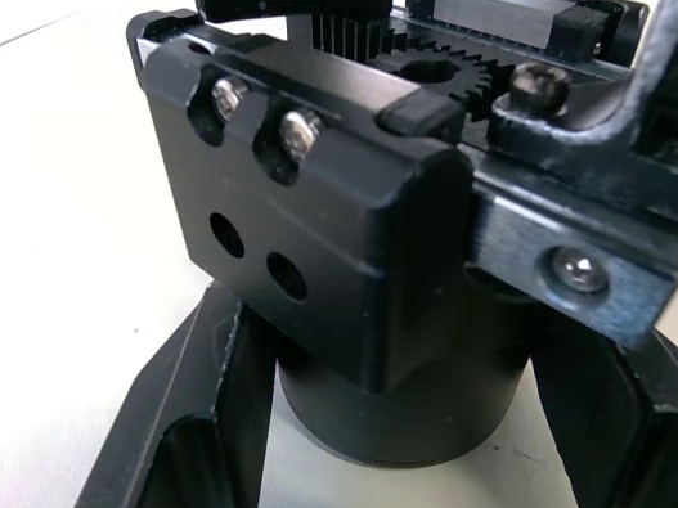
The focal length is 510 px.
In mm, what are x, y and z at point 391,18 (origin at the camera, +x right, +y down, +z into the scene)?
(8, -35, 74)

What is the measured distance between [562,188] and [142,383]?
0.172ft

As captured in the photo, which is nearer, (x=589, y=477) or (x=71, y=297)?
(x=589, y=477)

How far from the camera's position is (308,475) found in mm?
91

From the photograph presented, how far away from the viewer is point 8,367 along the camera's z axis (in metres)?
0.10

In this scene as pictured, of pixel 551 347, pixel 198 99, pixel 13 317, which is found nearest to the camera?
pixel 198 99

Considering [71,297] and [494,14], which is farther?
[71,297]

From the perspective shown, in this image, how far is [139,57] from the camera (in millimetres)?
64

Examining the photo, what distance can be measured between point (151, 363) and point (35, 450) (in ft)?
0.14

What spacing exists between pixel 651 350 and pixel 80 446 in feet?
0.30

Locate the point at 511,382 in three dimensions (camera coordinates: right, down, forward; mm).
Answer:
(28, 21, 81)

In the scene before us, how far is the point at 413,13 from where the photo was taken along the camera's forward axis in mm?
76

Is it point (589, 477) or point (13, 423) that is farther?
point (13, 423)

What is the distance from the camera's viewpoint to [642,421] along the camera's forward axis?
2.27 inches

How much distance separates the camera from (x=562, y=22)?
6.2 cm

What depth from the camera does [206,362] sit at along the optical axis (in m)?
0.06

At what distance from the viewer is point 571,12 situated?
64mm

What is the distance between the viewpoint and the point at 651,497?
61mm

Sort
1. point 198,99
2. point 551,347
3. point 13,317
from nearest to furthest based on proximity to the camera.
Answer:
point 198,99 < point 551,347 < point 13,317

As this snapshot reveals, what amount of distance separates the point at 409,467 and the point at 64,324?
7.5 cm

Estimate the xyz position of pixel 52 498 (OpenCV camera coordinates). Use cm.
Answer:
(-4.6, 3.9, 8.4)

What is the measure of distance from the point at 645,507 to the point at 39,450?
9.4cm

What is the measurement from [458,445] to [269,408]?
0.105ft
